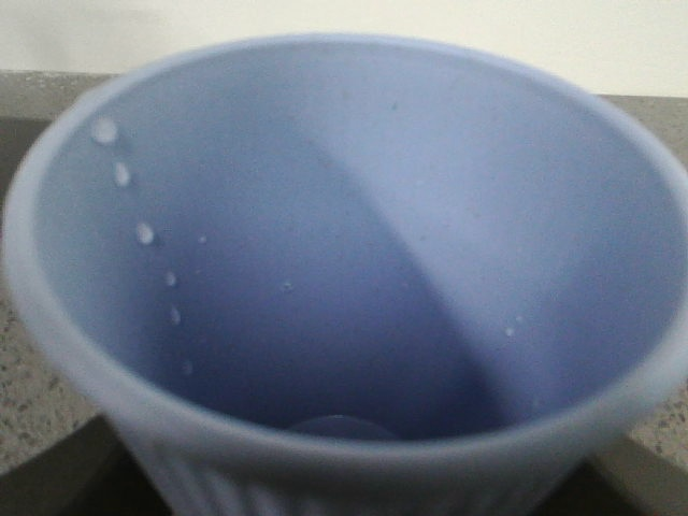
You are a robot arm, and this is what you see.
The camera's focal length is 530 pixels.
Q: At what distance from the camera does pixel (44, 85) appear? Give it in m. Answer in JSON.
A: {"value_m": 0.410}
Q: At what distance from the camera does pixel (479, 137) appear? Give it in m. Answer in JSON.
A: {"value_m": 0.094}
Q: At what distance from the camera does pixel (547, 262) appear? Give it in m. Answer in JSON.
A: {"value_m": 0.087}
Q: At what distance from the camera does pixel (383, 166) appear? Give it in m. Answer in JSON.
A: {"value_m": 0.106}
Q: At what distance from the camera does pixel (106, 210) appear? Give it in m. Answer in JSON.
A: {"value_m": 0.075}
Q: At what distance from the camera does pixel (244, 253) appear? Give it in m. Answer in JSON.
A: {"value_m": 0.106}
